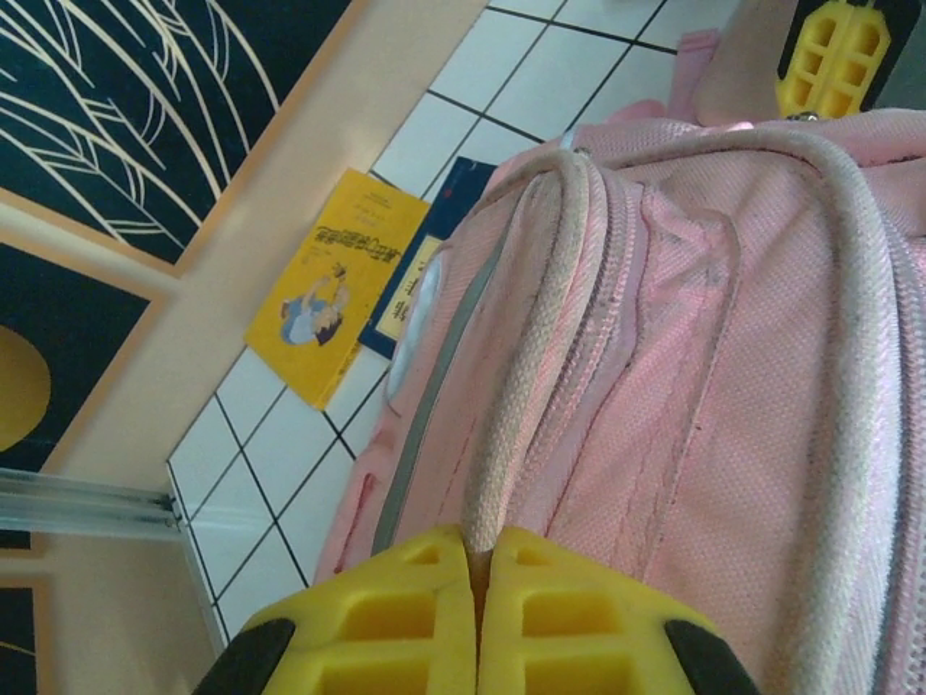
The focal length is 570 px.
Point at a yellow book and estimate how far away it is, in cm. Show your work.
Position in the image: (307, 326)
Endpoints: (281, 377), (391, 187)
Size in pixels = √((391 - 281)² + (377 - 187)²) = 220 px
Real size ≈ 20.8 cm
Depth = focal length · real size / size in pixels = 570 · 20.8 / 220 = 53.9 cm
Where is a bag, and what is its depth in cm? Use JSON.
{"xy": [660, 362], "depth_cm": 11.8}
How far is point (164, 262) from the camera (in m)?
0.533
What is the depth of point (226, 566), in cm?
52.7
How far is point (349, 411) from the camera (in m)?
0.495
